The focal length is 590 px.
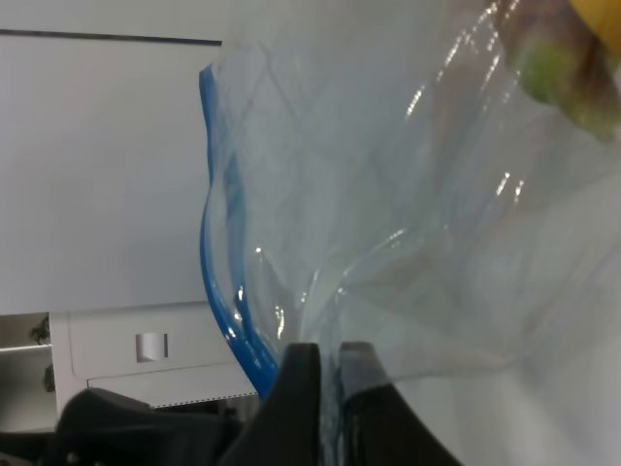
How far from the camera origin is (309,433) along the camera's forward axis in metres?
0.08

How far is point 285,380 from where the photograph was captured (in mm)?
96

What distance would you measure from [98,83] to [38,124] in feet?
0.23

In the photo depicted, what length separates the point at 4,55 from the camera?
0.53 m

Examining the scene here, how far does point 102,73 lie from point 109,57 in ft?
0.05

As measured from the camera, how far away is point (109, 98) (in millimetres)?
561

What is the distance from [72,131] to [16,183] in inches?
2.95

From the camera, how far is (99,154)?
58.0cm

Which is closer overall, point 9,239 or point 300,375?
point 300,375

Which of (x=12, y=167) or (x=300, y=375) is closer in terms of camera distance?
(x=300, y=375)

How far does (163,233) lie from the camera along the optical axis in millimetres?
628

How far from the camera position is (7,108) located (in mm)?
545

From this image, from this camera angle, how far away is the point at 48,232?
0.60 meters

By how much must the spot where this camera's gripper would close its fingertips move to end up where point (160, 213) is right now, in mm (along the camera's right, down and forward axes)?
(-161, -52, 498)

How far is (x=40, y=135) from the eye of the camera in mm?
559

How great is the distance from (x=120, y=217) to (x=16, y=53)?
17.7cm

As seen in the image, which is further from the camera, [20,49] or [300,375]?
[20,49]

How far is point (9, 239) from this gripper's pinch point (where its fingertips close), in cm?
56.2

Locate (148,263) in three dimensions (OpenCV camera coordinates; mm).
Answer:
(-177, 32, 639)

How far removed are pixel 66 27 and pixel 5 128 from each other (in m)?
0.11

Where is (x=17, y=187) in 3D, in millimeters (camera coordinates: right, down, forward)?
(-284, -44, 575)

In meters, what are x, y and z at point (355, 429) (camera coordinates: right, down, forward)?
(0.006, 0.028, 0.086)

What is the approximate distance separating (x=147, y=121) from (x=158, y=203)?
0.09m
